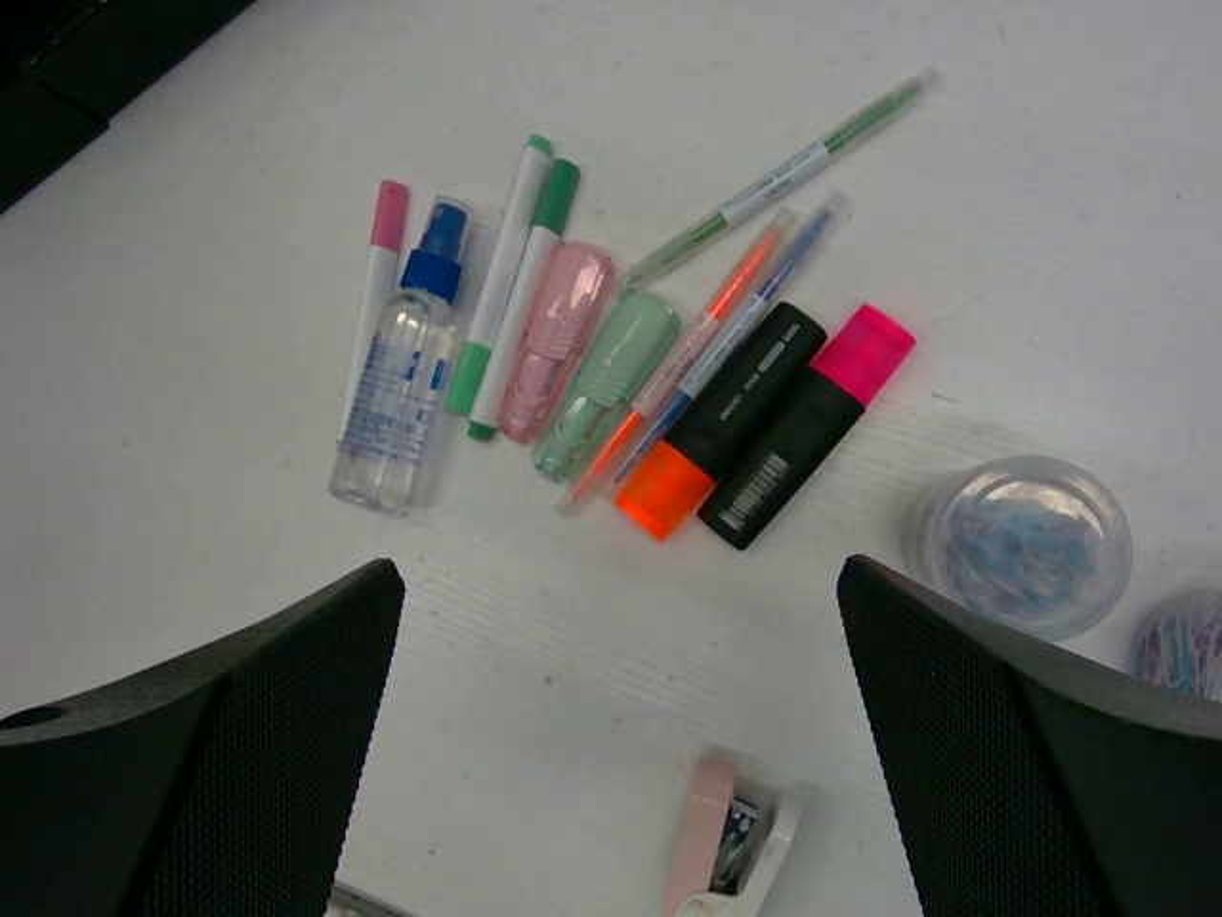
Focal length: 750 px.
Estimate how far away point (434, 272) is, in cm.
30.5
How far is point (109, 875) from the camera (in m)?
0.066
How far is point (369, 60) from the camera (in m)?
0.340
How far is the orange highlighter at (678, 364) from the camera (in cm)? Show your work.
True size ≈ 14.7 cm
Edge pixels: (576, 501), (792, 212)
Size in pixels = √((792 - 576)² + (501 - 212)²) = 361 px
Depth = focal length × true size / size in pixels = 750 × 14.7 / 361 = 30.5 cm
